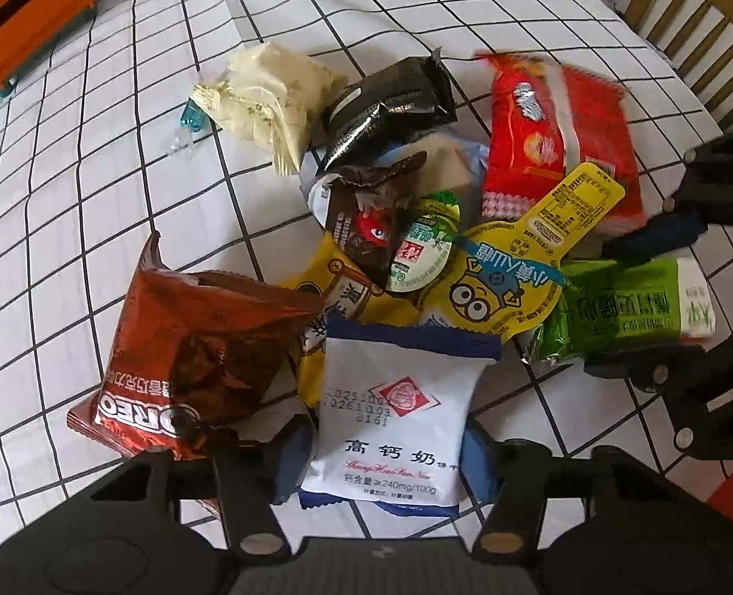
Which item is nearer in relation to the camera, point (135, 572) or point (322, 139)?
point (135, 572)

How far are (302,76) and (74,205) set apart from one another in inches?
6.18

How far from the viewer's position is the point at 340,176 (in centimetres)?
14.6

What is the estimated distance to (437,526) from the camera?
0.497 feet

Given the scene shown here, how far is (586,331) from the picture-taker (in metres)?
0.157

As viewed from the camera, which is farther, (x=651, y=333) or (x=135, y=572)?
(x=651, y=333)

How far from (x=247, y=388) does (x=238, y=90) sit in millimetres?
131

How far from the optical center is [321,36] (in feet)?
0.776

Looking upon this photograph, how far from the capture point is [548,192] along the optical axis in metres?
0.168

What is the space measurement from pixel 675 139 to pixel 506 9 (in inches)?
6.49

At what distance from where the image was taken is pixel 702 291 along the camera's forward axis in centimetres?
15.8

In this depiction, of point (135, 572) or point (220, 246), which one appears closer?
point (135, 572)

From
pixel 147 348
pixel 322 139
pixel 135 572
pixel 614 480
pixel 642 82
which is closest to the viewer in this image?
pixel 135 572

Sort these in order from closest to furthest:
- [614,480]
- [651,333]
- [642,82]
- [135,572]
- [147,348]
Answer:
1. [135,572]
2. [614,480]
3. [147,348]
4. [651,333]
5. [642,82]

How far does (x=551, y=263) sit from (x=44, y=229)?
0.281 meters

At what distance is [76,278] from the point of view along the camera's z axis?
18.5 cm

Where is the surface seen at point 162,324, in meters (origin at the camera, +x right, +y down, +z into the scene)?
(-0.069, 0.008, 0.126)

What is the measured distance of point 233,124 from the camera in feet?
0.584

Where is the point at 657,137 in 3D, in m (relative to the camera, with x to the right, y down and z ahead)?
(0.200, -0.116, 0.217)

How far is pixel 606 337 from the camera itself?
0.156 m

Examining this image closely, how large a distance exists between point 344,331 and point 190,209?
11.4 centimetres

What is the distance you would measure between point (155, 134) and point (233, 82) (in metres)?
0.084

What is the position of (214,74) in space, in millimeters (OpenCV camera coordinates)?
(-101, -149, 229)
